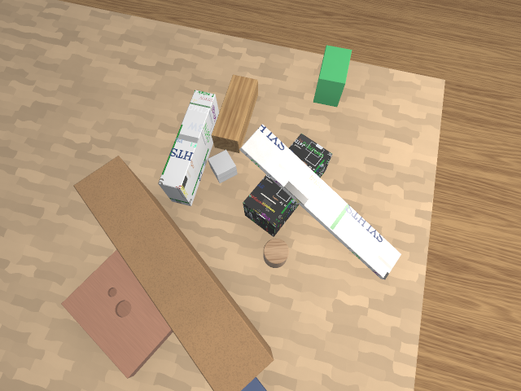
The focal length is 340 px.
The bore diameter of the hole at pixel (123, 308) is 1.9 cm.
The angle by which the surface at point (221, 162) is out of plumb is 90°.
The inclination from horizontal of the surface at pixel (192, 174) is 90°.
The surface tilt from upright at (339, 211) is 69°.
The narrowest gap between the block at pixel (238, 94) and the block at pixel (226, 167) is 1.2 cm.
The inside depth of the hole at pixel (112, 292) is 0.5 cm.
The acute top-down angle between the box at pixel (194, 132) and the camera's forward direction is 16°.
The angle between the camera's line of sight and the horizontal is 70°.
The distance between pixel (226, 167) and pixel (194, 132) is 6.2 cm.
